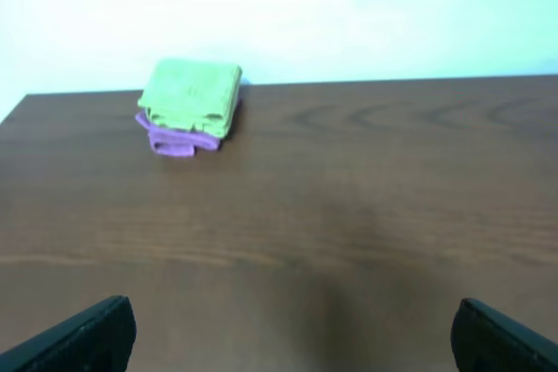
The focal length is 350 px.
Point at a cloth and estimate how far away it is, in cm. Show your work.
Pixel: (188, 99)
Edge pixels: (146, 85), (236, 103)
Apparent size = √((236 - 146)² + (103 - 85)²) = 92 px
Actual size ≈ 12.7 cm
Depth = focal length × actual size / apparent size = 350 × 12.7 / 92 = 48.3 cm
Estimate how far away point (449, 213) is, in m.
0.412
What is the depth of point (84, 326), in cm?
7.5
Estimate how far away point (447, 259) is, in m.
0.375
